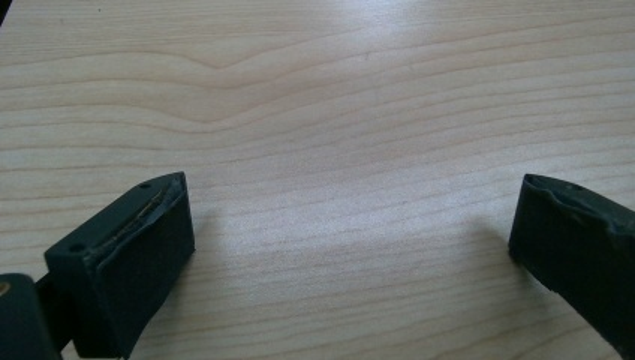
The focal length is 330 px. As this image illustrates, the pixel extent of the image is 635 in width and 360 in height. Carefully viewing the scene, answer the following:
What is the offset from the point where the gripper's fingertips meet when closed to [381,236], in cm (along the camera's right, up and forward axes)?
(1.6, -1.6, 1.9)

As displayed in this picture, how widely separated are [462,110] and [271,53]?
100mm

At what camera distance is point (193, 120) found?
152mm

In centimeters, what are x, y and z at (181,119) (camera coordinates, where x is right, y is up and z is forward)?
(-6.3, 2.8, 15.2)

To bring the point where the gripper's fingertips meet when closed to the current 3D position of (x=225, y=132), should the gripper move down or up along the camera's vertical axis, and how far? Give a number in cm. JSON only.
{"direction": "up", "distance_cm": 2.8}

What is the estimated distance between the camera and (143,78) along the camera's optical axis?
162 mm

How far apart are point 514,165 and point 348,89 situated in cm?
8.4

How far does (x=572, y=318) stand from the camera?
0.119 meters

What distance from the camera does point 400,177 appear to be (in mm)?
141

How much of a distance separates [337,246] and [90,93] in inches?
5.55

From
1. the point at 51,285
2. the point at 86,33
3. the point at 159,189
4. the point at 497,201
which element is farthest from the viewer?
the point at 86,33

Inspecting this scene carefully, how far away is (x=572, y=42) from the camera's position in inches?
6.86

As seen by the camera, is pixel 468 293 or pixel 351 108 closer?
pixel 468 293

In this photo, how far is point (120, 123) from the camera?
0.151m

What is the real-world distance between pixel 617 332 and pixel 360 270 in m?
0.074

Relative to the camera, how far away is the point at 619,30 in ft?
0.585

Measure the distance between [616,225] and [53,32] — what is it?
0.248 metres

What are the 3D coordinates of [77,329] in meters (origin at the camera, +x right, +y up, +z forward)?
(-0.047, -0.030, 0.064)

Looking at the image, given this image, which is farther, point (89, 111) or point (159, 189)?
point (89, 111)

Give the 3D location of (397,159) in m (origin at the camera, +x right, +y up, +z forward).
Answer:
(0.036, 0.009, 0.145)

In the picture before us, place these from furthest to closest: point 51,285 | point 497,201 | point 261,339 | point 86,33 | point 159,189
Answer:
point 86,33, point 497,201, point 261,339, point 159,189, point 51,285

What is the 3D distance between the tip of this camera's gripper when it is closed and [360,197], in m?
0.026

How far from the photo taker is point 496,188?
5.51 inches

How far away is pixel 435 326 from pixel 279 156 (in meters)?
0.092

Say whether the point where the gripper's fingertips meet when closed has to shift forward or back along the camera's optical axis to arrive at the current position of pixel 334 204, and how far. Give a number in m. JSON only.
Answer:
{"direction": "forward", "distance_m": 0.024}

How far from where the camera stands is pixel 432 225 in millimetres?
133
